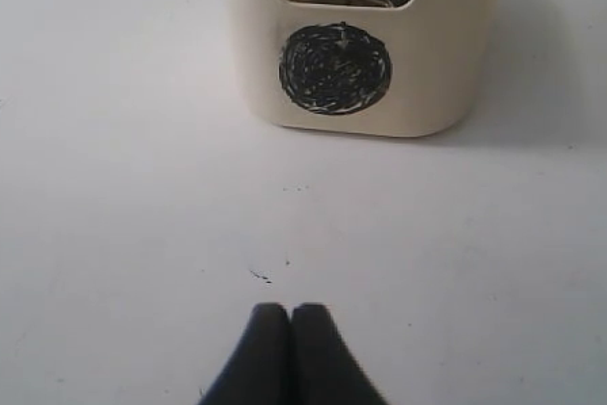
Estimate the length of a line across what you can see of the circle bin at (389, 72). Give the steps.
Actual span ~ 15.1 cm
Edges: (228, 8), (493, 8)
Apparent span = 493 - 228 = 265 px
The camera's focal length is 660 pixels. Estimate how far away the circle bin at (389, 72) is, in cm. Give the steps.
Distance from the camera = focal length * actual span / apparent span = 660 * 15.1 / 265 = 37.6 cm
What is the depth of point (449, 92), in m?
0.40
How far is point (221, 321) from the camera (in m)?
0.31
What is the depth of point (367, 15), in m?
0.36
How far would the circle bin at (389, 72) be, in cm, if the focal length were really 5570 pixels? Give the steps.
Distance from the camera = focal length * actual span / apparent span = 5570 * 15.1 / 265 = 317.4 cm
